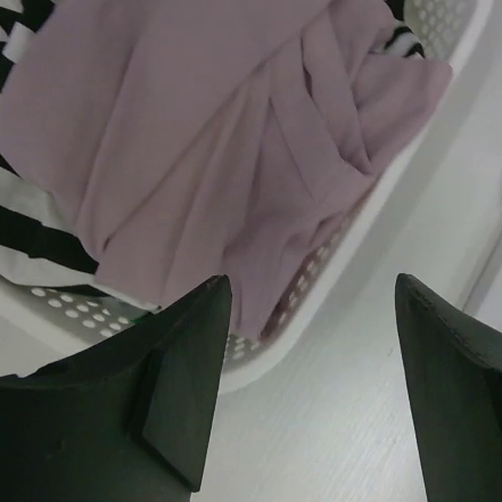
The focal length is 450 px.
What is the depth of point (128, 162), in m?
0.24
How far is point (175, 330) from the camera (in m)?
0.10
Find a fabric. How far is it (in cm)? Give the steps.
Position in the image: (195, 157)
Endpoints: (62, 1), (341, 217)
Size in the image = sqrt((341 - 62)^2 + (217 - 1)^2) = 353 px
Real size: about 18.7 cm
Depth = focal length * real size / size in the image = 450 * 18.7 / 353 = 23.8 cm
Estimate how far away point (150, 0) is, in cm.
24.6
